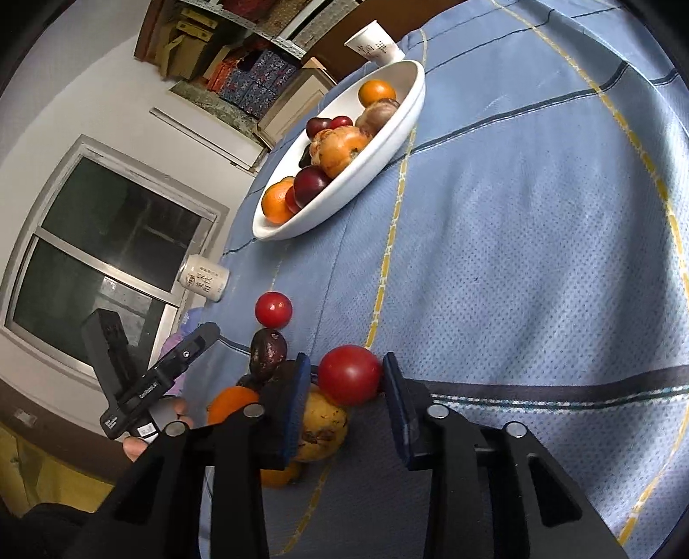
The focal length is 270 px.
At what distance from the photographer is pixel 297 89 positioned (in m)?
1.13

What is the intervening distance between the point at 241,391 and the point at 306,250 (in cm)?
14.1

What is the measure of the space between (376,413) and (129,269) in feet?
5.03

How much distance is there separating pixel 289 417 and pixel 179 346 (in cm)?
16.9

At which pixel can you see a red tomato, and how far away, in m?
(349, 375), 0.112 m

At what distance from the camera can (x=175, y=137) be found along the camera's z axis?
1.19 meters

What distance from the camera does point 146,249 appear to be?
3.870 feet

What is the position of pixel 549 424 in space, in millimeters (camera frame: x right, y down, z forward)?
(70, 48, 60)

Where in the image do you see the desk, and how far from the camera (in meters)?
[540, 241], 0.090 meters

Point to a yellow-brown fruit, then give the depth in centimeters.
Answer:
[323,425], 11.1 centimeters

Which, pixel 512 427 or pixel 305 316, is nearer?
pixel 512 427

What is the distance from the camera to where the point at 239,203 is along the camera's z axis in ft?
4.81

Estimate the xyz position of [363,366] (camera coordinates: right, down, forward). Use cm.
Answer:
(0.9, 3.9, 11.4)

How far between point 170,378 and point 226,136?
5.524ft

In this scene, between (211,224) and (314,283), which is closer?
(314,283)

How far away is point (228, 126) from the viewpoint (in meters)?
1.40

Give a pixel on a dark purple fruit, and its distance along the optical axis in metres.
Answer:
(267,351), 0.188 metres

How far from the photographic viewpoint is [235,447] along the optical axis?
0.06 meters

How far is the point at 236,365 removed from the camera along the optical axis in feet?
0.91

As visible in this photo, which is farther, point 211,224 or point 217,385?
point 211,224

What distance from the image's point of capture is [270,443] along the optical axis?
0.216 ft
